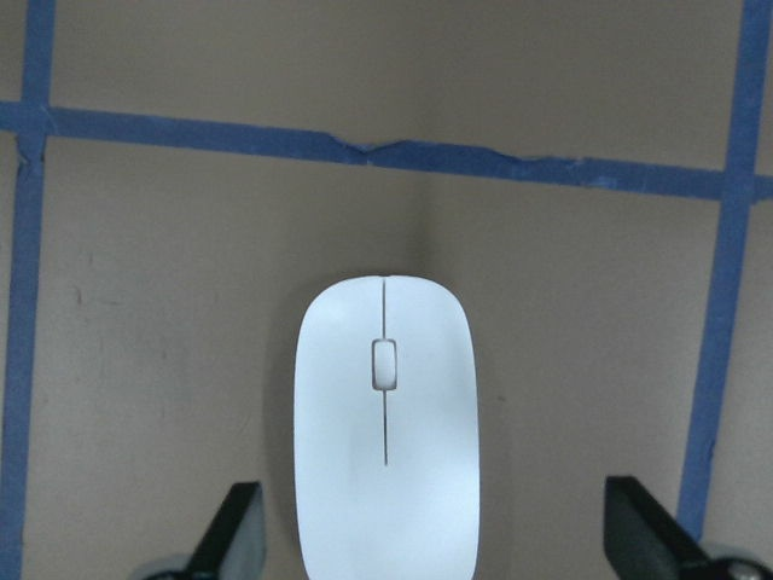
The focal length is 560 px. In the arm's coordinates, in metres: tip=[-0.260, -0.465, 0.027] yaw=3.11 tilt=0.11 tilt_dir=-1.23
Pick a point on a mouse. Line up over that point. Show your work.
Mouse: at (384, 399)
Where the gripper would land: (428, 472)
Gap right in the picture ≈ -0.013 m
Gap up in the picture ≈ 0.024 m
Picture right, in the arm's axes = (cos(yaw), sin(yaw)) = (cos(3.11), sin(3.11)) = (-1.000, 0.032)
Picture up, in the arm's axes = (-sin(yaw), cos(yaw)) = (-0.032, -1.000)
Move = gap right * picture right + gap up * picture up = -0.013 * (-1.000, 0.032) + 0.024 * (-0.032, -1.000) = (0.012, -0.024) m
Target = tip + move = (-0.260, -0.465) + (0.012, -0.024) = (-0.248, -0.489) m
Distance to move = sqrt(0.012^2 + (-0.024)^2) = 0.027 m
Lined up already (within 0.02 m)? 0.027 >= 0.02, so no
